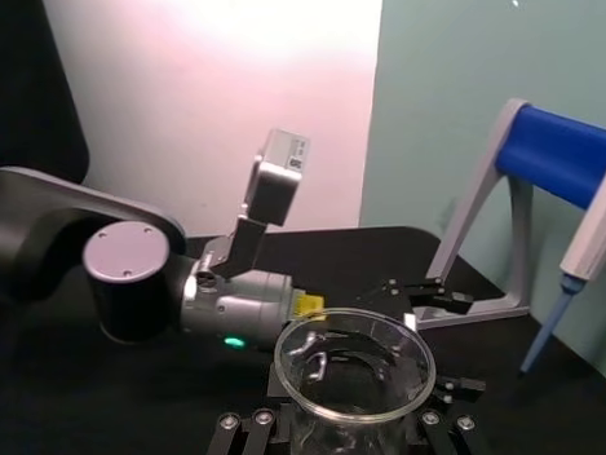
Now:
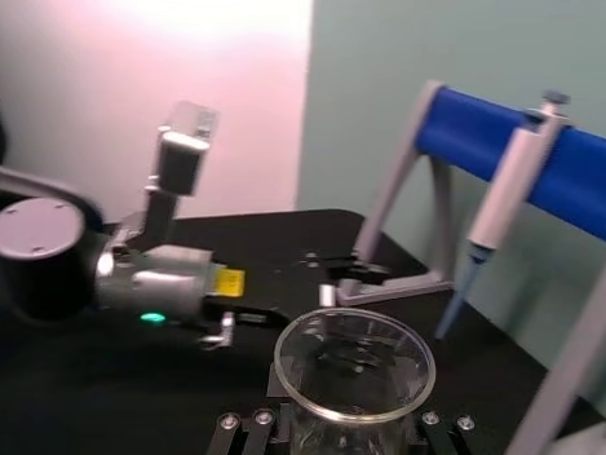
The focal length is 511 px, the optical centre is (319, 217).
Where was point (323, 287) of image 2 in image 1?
[407, 316]
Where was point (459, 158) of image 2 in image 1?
[545, 180]
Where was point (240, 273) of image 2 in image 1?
[320, 299]
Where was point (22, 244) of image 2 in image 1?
[113, 268]
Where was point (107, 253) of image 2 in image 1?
[192, 278]
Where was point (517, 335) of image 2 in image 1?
[605, 368]
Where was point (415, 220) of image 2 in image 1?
[492, 242]
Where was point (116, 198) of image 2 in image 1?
[185, 211]
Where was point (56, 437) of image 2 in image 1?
out of view
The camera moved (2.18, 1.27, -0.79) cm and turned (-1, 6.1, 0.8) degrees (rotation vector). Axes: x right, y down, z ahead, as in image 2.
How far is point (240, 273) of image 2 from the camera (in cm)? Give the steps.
Match in image 1: (320, 299)
Lens distortion: small
Corrected for the turn = (320, 299) rotated by (1, -6.1, -0.8) degrees = (267, 291)
Shift in x = 267 - 240 = 27 px
Pixels from centre = 267 - 319 = -52 px
Depth = (focal length × move right - pixels from centre × move ahead) / shift = (511 × 2.18 - (-52) × (-0.79)) / 27 = (1113.98 - 41.08) / 27 = 1072.9 / 27 = 39.7 cm
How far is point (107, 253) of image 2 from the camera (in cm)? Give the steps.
Match in image 1: (192, 278)
Lens distortion: small
Corrected for the turn = (192, 278) rotated by (1, -6.1, -0.8) degrees = (134, 273)
Shift in x = 134 - 107 = 27 px
Pixels from centre = 134 - 319 = -185 px
Depth = (focal length × move right - pixels from centre × move ahead) / shift = (511 × 2.18 - (-185) × (-0.79)) / 27 = (1113.98 - 146.15) / 27 = 967.83 / 27 = 35.8 cm
